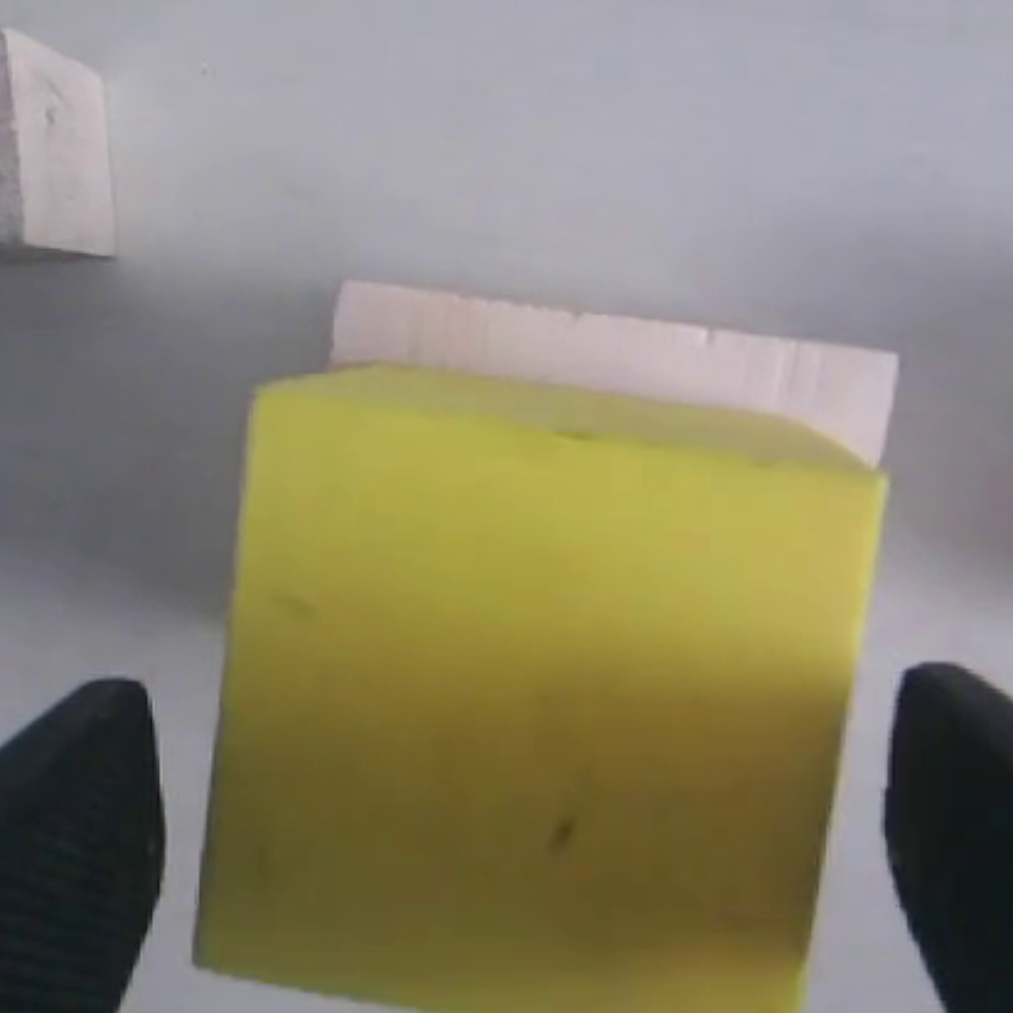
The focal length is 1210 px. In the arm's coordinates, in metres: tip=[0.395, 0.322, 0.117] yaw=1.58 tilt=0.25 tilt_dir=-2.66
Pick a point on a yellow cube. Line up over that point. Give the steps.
Yellow cube: at (544, 620)
Where the gripper would land: (525, 767)
Offset right in the picture ~ 0.002 m
Offset up in the picture ~ 0.016 m
Picture right, in the arm's axes = (cos(yaw), sin(yaw)) = (cos(1.58), sin(1.58)) = (-0.009, 1.000)
Picture up, in the arm's axes = (-sin(yaw), cos(yaw)) = (-1.000, -0.009)
Move = offset right * picture right + offset up * picture up = 0.002 * (-0.009, 1.000) + 0.016 * (-1.000, -0.009) = (-0.016, 0.002) m
Target = tip + move = (0.395, 0.322) + (-0.016, 0.002) = (0.379, 0.324) m
Length of the move = sqrt((-0.016)**2 + 0.002**2) = 0.016 m
Lined up before moving (within 0.02 m)? 0.016 < 0.02, so yes
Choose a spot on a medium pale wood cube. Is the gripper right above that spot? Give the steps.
Medium pale wood cube: at (827, 387)
Where the gripper would land: (525, 767)
Offset right in the picture ~ 0.036 m
Offset up in the picture ~ 0.034 m
Picture right, in the arm's axes = (cos(yaw), sin(yaw)) = (cos(1.58), sin(1.58)) = (-0.009, 1.000)
Picture up, in the arm's axes = (-sin(yaw), cos(yaw)) = (-1.000, -0.009)
Move = offset right * picture right + offset up * picture up = 0.036 * (-0.009, 1.000) + 0.034 * (-1.000, -0.009) = (-0.034, 0.036) m
Target = tip + move = (0.395, 0.322) + (-0.034, 0.036) = (0.361, 0.358) m
Length of the move = sqrt((-0.034)**2 + 0.036**2) = 0.050 m
Lined up (within 0.02 m)? 0.050 >= 0.02, so no
